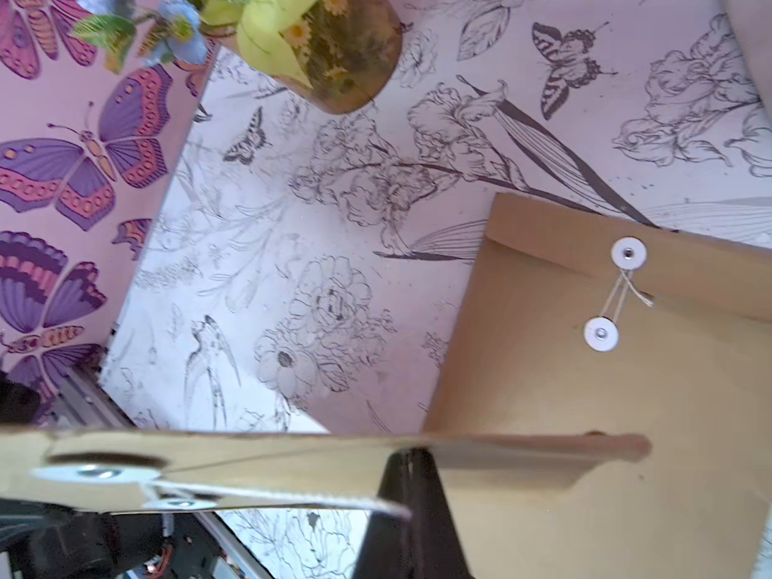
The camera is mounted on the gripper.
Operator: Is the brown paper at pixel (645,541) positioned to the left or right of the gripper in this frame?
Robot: right
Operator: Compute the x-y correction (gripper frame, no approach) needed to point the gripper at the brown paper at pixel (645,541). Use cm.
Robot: right 16.8; down 22.2
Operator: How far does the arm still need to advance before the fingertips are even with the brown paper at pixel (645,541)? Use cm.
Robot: 11.3
